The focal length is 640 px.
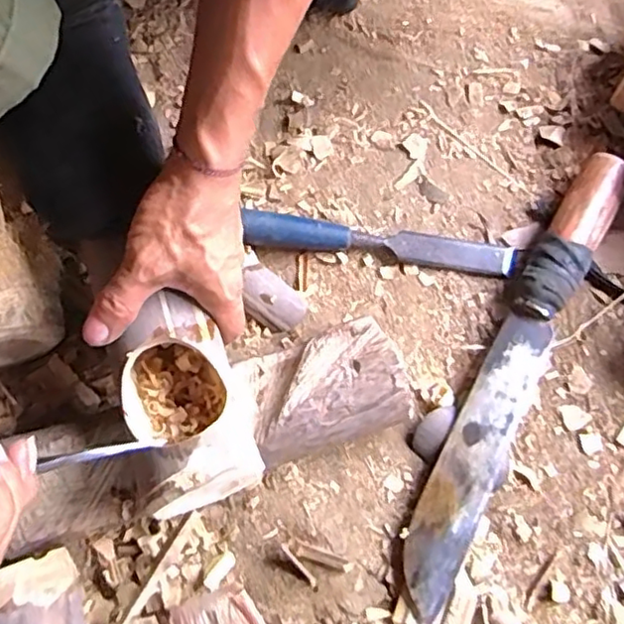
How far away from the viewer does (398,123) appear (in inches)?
20.43

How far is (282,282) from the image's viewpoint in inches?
18.84

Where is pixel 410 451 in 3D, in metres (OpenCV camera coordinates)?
(0.067, 0.094, 0.460)

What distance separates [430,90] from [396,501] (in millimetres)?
328

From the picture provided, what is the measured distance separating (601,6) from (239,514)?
0.530 metres

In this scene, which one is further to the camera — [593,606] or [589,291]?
[589,291]

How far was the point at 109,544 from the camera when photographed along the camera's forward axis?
1.430ft

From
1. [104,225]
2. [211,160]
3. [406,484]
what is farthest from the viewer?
[406,484]

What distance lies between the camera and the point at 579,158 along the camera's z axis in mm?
516

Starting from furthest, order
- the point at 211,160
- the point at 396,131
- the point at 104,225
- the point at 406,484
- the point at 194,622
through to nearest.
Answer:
1. the point at 396,131
2. the point at 406,484
3. the point at 194,622
4. the point at 104,225
5. the point at 211,160

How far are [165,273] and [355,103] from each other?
0.261 meters

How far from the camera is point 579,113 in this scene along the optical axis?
1.720 feet

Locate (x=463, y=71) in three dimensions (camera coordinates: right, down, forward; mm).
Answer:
(132, -211, 537)

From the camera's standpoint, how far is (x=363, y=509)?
0.449 metres

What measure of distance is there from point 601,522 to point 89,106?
0.427m

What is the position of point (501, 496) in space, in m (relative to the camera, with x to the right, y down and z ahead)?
(0.127, 0.121, 0.456)

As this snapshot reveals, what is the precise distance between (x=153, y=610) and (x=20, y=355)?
0.632 ft

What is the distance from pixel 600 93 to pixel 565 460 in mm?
304

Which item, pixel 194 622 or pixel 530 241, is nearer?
pixel 194 622

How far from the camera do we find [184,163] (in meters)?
0.331

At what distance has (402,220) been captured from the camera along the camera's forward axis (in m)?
0.500

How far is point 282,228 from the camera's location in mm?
471

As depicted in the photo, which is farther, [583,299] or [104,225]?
[583,299]
